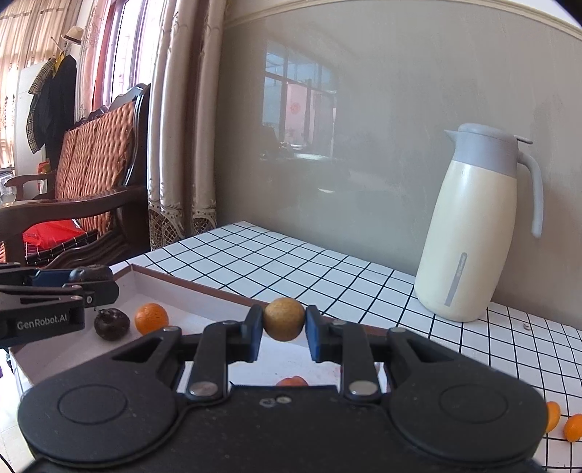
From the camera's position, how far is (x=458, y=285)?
30.7 centimetres

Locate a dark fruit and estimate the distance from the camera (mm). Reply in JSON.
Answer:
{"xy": [112, 323], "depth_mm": 245}

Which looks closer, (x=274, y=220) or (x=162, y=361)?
(x=162, y=361)

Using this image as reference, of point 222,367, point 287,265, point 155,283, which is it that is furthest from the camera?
point 287,265

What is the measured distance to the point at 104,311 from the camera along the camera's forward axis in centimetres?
24.9

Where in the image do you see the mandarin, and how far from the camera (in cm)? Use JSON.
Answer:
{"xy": [151, 318], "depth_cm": 25.6}

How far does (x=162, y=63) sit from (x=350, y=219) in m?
0.602

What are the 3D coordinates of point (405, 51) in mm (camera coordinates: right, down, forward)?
(219, -357, 363)

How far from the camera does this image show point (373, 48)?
39.5 cm

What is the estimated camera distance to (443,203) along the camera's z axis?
0.321m

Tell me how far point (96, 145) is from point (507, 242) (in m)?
1.315

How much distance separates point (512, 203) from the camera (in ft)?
0.851

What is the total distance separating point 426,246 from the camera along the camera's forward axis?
1.189ft

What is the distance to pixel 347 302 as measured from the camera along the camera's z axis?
1.221 ft

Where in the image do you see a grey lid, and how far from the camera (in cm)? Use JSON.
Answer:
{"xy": [487, 147], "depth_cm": 25.2}

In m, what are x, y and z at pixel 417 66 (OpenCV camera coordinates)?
(0.236, -0.323, 0.361)

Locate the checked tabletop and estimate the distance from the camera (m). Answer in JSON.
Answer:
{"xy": [291, 262], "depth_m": 0.475}

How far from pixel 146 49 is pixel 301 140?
121.3 centimetres

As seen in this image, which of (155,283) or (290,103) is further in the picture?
(290,103)

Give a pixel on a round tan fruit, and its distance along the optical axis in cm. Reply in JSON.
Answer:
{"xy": [284, 319], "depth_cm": 13.0}

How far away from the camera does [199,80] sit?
538mm

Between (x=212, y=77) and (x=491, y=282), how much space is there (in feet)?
2.275
